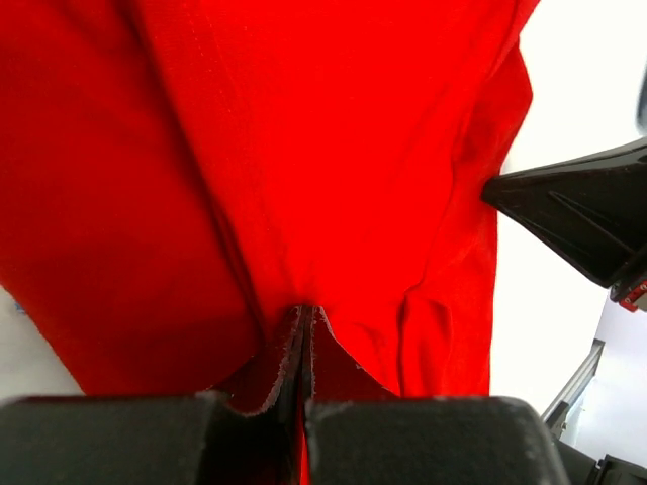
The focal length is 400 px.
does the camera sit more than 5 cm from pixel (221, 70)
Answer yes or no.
Yes.
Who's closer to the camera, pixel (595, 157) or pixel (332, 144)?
Pixel (332, 144).
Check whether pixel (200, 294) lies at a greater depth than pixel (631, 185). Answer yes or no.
No.
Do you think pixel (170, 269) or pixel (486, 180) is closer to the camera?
Pixel (170, 269).
